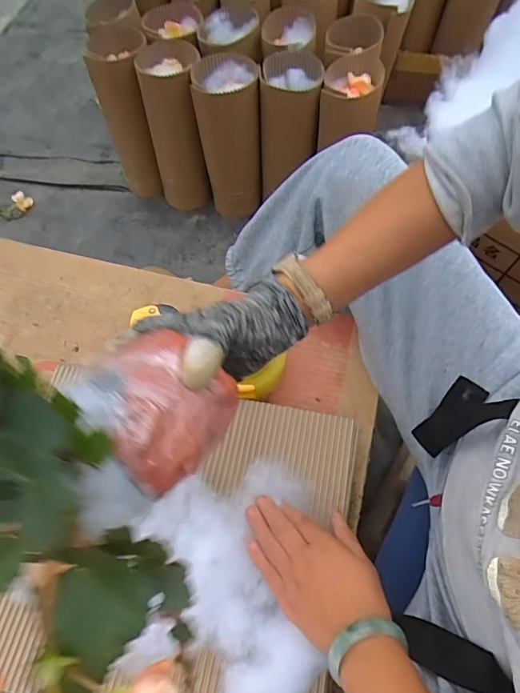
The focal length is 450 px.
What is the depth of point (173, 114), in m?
0.744
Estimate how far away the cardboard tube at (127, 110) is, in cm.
78.8
